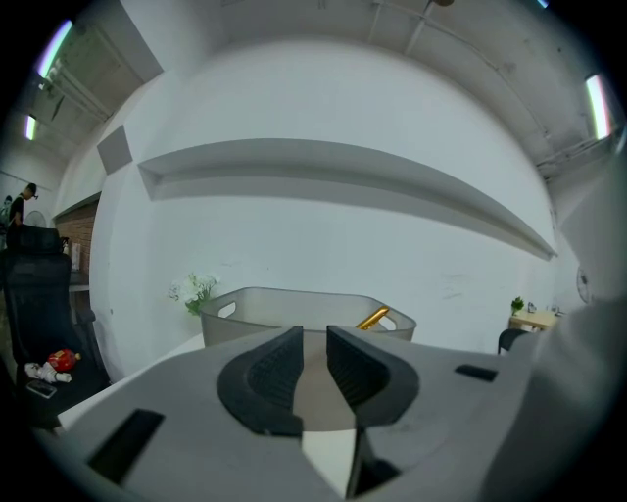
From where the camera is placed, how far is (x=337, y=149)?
1.504ft

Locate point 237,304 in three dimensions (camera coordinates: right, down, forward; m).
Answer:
(-0.199, 0.138, 0.341)

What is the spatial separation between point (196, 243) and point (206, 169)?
367mm

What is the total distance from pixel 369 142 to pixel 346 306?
0.55 m

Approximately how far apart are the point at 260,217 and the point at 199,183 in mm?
380

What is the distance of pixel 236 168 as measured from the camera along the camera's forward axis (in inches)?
22.60

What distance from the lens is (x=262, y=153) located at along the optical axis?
495mm

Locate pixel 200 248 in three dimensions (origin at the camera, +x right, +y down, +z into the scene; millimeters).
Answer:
(-496, -8, 544)

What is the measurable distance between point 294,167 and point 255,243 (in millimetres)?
363

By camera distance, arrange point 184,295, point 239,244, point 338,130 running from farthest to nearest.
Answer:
point 239,244 > point 338,130 > point 184,295

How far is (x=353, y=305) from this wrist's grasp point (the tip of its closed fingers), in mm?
336

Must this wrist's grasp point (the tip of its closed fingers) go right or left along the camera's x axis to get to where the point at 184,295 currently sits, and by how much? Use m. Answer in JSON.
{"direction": "left", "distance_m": 0.381}

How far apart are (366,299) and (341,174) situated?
1.669 feet

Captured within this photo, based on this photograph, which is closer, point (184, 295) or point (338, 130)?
point (184, 295)

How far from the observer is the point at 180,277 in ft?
1.74

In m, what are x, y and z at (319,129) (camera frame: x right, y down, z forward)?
(0.016, -0.418, 0.427)

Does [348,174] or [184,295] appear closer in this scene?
[184,295]

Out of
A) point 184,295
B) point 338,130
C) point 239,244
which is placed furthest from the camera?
point 239,244

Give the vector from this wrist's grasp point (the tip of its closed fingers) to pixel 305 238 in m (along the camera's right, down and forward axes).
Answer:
(-0.047, -0.099, 0.455)

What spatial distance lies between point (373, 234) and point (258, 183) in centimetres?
52.8

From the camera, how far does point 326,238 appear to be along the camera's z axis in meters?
0.57

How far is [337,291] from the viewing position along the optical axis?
0.56m

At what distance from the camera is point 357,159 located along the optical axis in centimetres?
49.8

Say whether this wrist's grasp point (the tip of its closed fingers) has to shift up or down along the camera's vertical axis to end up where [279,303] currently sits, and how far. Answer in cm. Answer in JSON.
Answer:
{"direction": "down", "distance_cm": 10.5}

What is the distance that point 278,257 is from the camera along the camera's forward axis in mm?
556

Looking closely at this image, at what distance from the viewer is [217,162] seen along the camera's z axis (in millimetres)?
531

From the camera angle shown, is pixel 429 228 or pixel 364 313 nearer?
pixel 364 313
